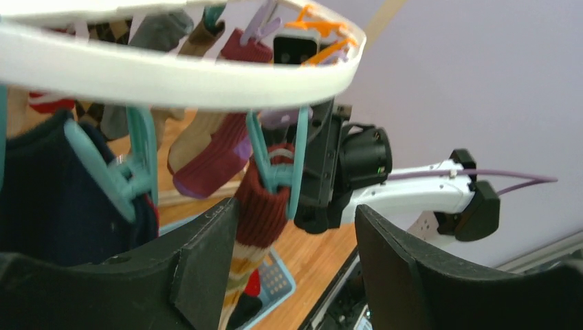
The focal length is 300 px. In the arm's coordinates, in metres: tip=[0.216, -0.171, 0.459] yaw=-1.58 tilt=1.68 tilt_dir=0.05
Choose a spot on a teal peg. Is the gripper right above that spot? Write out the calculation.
Teal peg: at (276, 171)
Going straight down, the gripper lands at: (269, 234)
Offset right in the image ≈ -0.008 m (measured parallel to the ground, though from here the point appears right of the landing spot)
Offset up in the image ≈ 0.027 m
Image right, in the arm's axes = (cos(yaw), sin(yaw)) = (cos(-1.58), sin(-1.58)) = (-0.009, -1.000)
Image up, in the arm's axes = (-sin(yaw), cos(yaw)) = (1.000, -0.009)
Move = offset right · image right + offset up · image up = -0.008 · (-0.009, -1.000) + 0.027 · (1.000, -0.009) = (0.027, 0.008) m
Goal = tip + move = (0.216, -0.171) + (0.027, 0.008) = (0.243, -0.163) m
Length of the move = √(0.027² + 0.008²) = 0.028 m
Lined up (within 0.02 m)? 0.028 ≥ 0.02, so no
